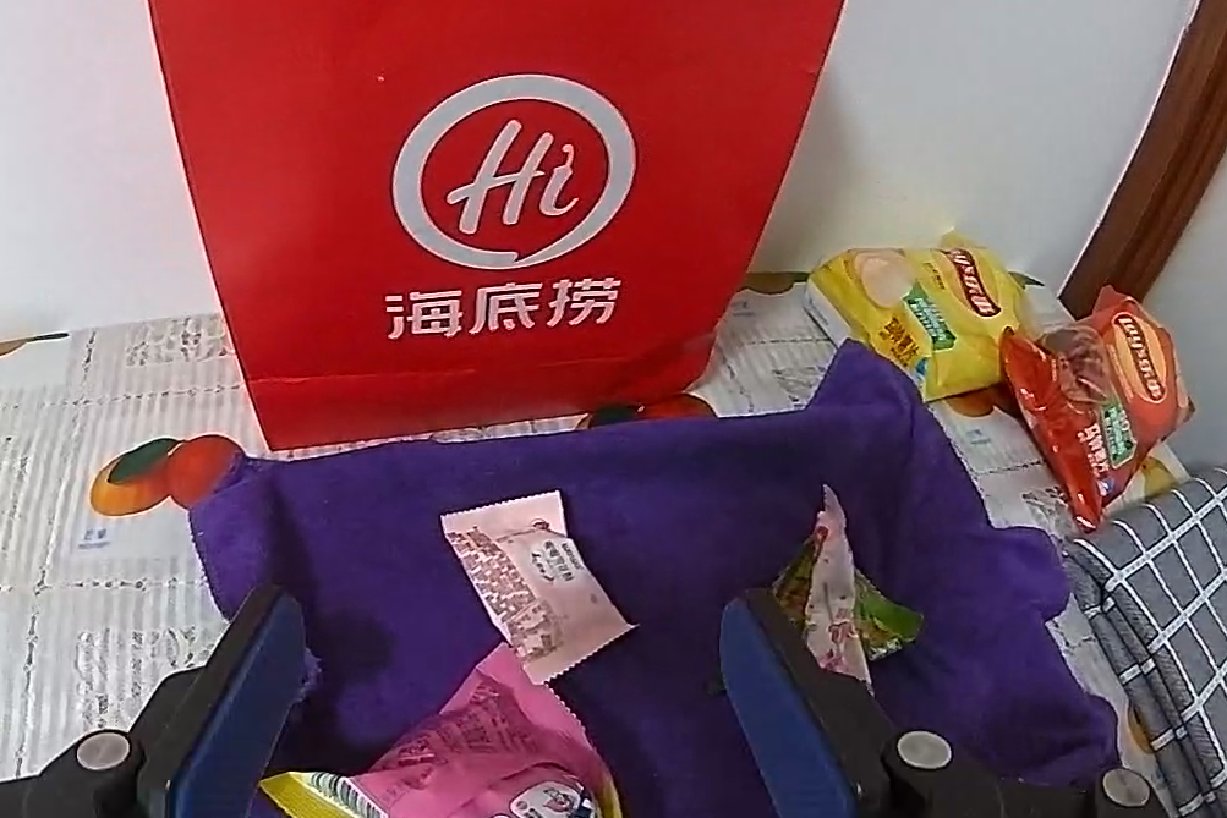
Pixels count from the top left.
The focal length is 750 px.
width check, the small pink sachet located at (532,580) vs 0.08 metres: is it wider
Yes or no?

No.

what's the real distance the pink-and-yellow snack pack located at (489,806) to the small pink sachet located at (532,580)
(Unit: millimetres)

109 millimetres.

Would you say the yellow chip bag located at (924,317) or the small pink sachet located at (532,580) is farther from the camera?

The yellow chip bag.

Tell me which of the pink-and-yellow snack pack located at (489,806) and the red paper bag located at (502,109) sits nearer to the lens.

The pink-and-yellow snack pack.

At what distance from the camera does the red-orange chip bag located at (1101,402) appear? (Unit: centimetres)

34.6 centimetres.

